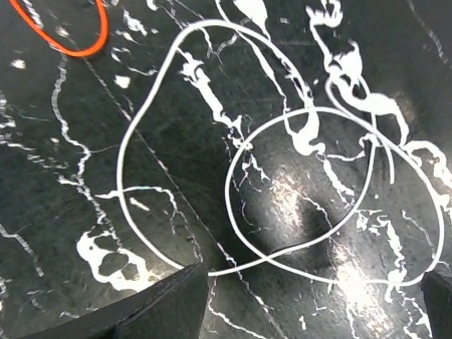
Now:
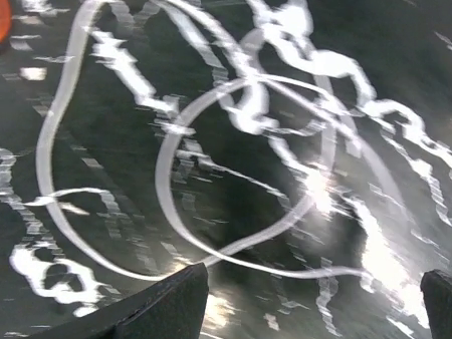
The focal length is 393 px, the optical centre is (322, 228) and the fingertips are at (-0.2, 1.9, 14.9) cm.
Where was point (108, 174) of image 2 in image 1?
[173, 176]
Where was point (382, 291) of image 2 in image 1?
[398, 301]
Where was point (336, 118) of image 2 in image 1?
[376, 149]
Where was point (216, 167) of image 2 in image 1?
[269, 181]
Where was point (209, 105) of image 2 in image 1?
[269, 126]
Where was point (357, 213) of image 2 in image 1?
[383, 231]
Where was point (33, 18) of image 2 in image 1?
[129, 35]
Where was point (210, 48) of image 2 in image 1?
[277, 78]
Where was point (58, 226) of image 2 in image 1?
[122, 218]
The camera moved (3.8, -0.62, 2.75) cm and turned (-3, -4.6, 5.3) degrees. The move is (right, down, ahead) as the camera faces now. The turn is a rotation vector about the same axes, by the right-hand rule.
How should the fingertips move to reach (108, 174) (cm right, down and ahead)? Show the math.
Same point in image 1: (173, 176)
Lens distortion: small
With the camera's turn undone = (173, 176) rotated by (3, 4.6, -5.3) degrees = (202, 169)
Shift in x = 202 − 108 = 94 px
Pixels from centre = 202 − 322 = -120 px
Depth = (focal length × move right − pixels from centre × move ahead) / shift = (393 × 3.8 − (-120) × 2.75) / 94 = (1493.4 − (-330)) / 94 = 1823.4 / 94 = 19.4 cm
Right of the camera = (x − centre x) × depth / focal length = (108 − 322) × 19.4 / 393 = -10.6 cm
Down from the camera = (y − centre y) × depth / focal length = (174 − 228) × 19.4 / 393 = -2.7 cm
Offset = (right, down, depth) − fingertips = (-10.6, -2.7, 19.4) − (-0.2, 1.9, 14.9) = (-10.4, -4.6, 4.5) cm
Between the fingers? no
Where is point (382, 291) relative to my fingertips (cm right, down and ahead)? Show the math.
Same point in image 1: (398, 301)
Lens distortion: small
With the camera's turn undone = (398, 301) rotated by (3, 4.6, -5.3) degrees = (436, 272)
Shift in x = 436 − 382 = 54 px
Pixels from centre = 436 − 322 = 114 px
Depth = (focal length × move right − pixels from centre × move ahead) / shift = (393 × 3.8 − 114 × 2.75) / 54 = (1493.4 − 313.5) / 54 = 1179.9 / 54 = 21.9 cm
Right of the camera = (x − centre x) × depth / focal length = (382 − 322) × 21.9 / 393 = 3.3 cm
Down from the camera = (y − centre y) × depth / focal length = (291 − 228) × 21.9 / 393 = 3.5 cm
Offset = (right, down, depth) − fingertips = (3.3, 3.5, 21.9) − (-0.2, 1.9, 14.9) = (3.5, 1.6, 7.0) cm
Between the fingers? no
